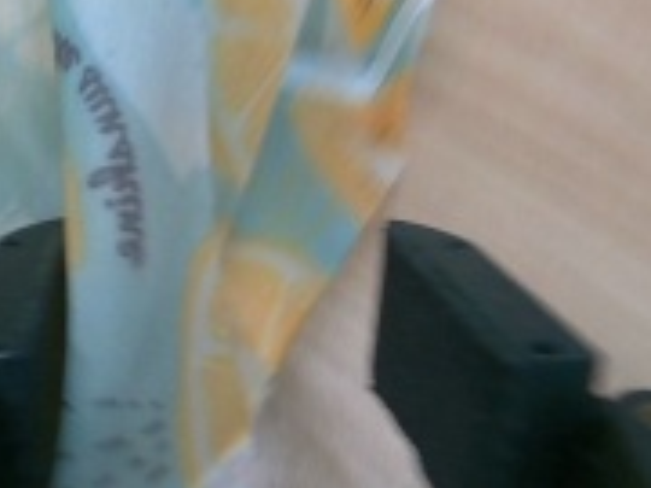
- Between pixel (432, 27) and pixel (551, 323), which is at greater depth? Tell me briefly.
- Pixel (432, 27), I'd say.
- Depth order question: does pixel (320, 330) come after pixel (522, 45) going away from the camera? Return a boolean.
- false
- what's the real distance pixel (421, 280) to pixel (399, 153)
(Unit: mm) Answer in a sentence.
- That's roughly 83 millimetres.
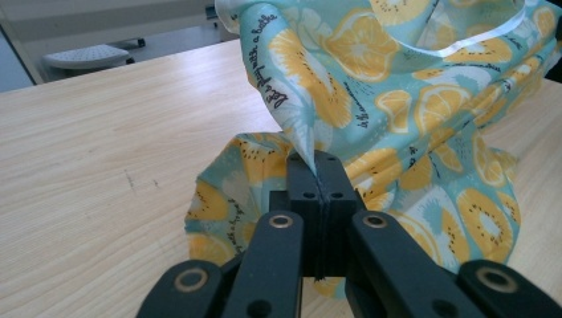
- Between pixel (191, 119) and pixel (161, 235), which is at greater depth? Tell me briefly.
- Pixel (191, 119), I'd say.
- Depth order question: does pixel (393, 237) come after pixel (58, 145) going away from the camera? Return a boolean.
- false
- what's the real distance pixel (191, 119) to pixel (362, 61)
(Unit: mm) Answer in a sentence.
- That's roughly 256 millimetres.
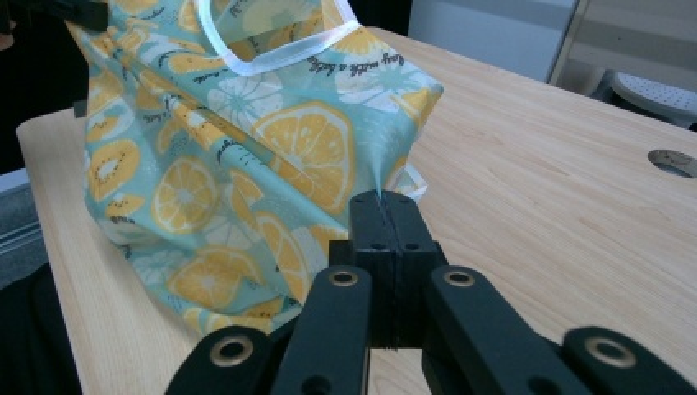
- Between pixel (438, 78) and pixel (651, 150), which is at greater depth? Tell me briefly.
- Pixel (438, 78), I'd say.
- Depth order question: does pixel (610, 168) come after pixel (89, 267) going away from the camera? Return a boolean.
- true
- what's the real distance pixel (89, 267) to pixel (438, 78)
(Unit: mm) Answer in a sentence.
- That's roughly 474 millimetres.
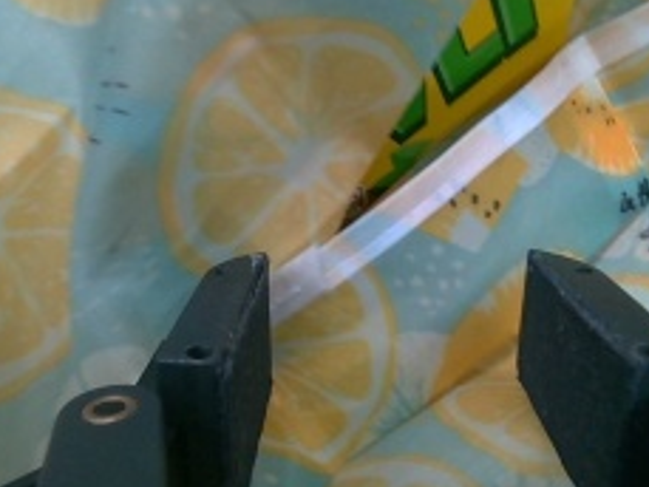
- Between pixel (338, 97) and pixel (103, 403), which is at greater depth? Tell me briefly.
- Pixel (338, 97), I'd say.
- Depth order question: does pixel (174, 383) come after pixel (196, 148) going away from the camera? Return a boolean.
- false
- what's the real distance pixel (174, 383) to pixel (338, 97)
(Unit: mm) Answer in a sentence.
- That's roughly 75 millimetres.
